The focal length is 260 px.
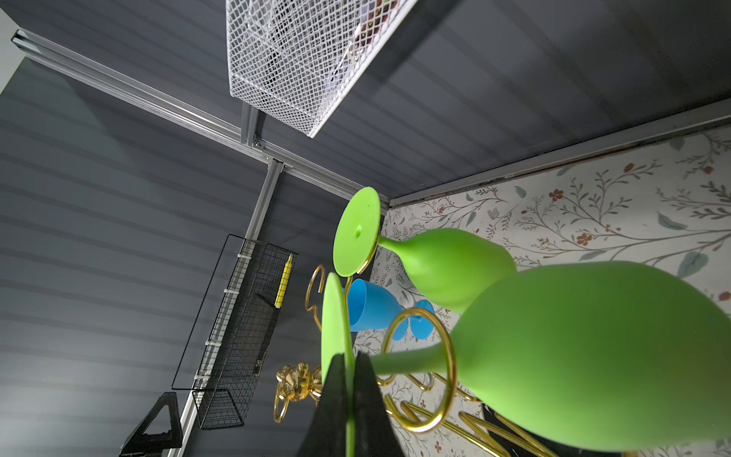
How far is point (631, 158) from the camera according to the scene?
1.033ft

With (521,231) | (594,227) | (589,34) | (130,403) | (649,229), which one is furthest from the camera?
(130,403)

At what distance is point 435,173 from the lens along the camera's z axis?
0.622m

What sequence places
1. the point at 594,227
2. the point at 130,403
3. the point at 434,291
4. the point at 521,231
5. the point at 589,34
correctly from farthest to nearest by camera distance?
the point at 130,403, the point at 521,231, the point at 594,227, the point at 589,34, the point at 434,291

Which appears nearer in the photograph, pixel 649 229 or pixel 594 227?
pixel 649 229

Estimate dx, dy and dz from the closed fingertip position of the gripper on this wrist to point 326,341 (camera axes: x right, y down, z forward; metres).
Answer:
(-0.011, 0.002, 0.027)

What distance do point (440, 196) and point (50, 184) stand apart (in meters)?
0.881

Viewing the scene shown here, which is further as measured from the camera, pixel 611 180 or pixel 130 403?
pixel 130 403

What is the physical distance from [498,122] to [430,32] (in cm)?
18.4

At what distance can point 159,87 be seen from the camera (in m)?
0.609

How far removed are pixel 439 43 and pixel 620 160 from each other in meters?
0.269

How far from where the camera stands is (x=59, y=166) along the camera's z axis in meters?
0.567

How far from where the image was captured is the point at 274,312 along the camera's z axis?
593 mm

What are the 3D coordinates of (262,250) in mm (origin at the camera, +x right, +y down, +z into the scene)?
(-251, 72, 719)

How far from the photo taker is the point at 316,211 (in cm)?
80.7

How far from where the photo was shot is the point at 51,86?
1.878 ft

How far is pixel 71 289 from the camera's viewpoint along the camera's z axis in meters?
0.560

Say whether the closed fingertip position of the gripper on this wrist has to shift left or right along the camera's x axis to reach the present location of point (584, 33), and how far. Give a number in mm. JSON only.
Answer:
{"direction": "right", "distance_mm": 237}

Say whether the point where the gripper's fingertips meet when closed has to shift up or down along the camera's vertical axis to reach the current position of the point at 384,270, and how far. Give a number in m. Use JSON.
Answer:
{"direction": "down", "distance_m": 0.080}

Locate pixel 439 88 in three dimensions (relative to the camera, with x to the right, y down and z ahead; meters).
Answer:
(0.129, -0.185, 0.377)

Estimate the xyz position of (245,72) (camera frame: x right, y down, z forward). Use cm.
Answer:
(-10.5, -14.0, 25.4)

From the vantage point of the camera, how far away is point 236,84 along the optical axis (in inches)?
10.81

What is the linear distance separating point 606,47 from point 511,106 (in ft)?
0.361

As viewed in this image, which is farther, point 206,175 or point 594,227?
point 206,175

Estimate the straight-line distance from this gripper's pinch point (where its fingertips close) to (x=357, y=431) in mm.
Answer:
31

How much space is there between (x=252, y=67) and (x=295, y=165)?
0.518 metres

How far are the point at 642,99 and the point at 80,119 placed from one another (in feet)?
3.336
